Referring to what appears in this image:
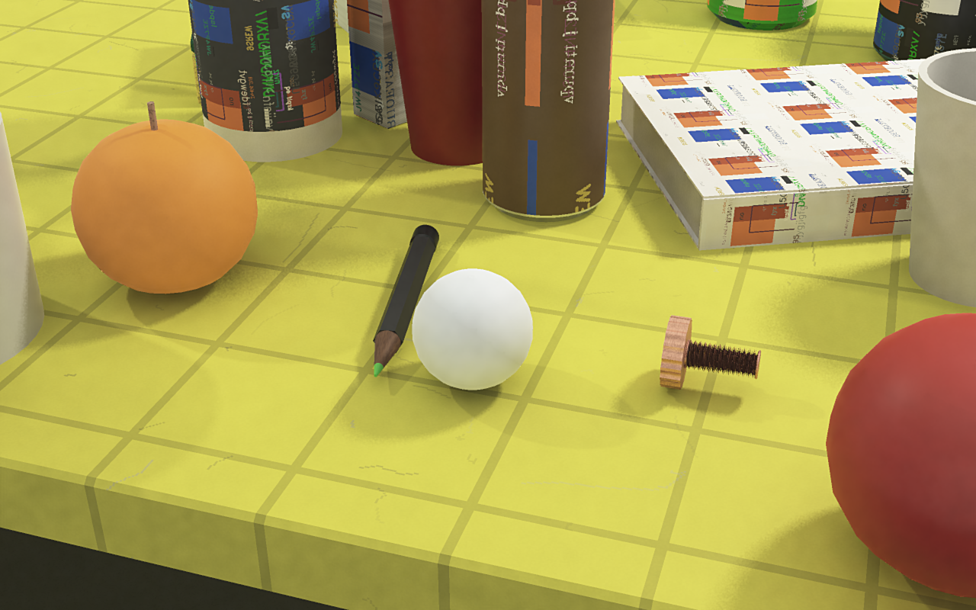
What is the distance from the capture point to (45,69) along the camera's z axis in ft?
2.223

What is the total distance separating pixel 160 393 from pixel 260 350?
0.128 ft

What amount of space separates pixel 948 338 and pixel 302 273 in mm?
254

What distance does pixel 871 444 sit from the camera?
305 mm

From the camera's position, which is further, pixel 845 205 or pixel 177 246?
pixel 845 205

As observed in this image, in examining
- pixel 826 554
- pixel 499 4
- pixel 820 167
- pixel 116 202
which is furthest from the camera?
pixel 820 167

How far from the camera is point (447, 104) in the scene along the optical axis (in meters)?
0.547

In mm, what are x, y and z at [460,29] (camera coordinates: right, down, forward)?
(-12, -118, 525)

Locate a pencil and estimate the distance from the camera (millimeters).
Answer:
(404, 296), 443 millimeters

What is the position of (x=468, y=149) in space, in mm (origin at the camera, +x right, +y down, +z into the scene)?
(-9, -71, 561)

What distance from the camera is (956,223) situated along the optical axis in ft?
1.444

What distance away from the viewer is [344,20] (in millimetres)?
730

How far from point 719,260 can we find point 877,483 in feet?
0.635

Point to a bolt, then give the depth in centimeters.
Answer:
(699, 355), 40.2 centimeters

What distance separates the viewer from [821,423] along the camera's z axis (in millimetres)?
393

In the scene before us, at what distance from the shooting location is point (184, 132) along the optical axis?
44.4 centimetres

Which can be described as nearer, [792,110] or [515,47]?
[515,47]

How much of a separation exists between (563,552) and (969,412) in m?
0.114

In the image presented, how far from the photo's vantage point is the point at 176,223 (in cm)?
42.9
